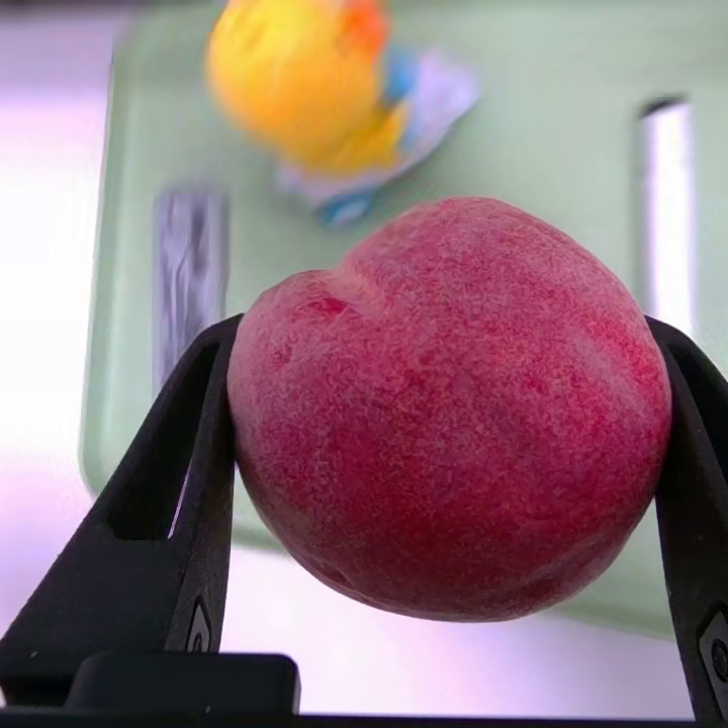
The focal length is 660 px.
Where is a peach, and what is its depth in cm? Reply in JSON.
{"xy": [450, 402], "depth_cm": 8.4}
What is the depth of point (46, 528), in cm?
37.1
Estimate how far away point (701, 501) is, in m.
0.088
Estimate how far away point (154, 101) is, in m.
0.345
